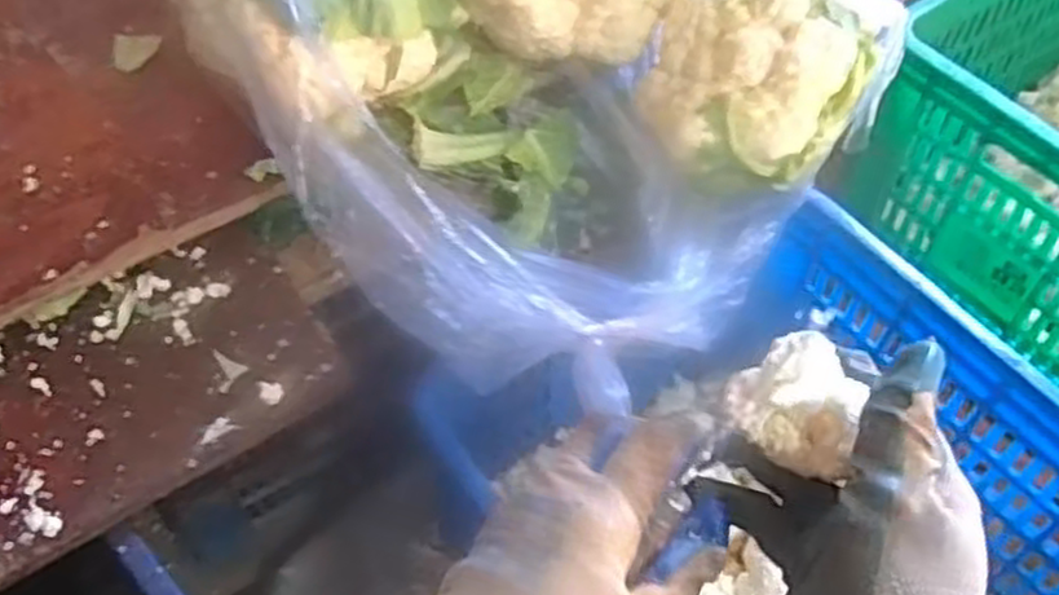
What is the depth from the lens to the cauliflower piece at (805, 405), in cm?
38.0
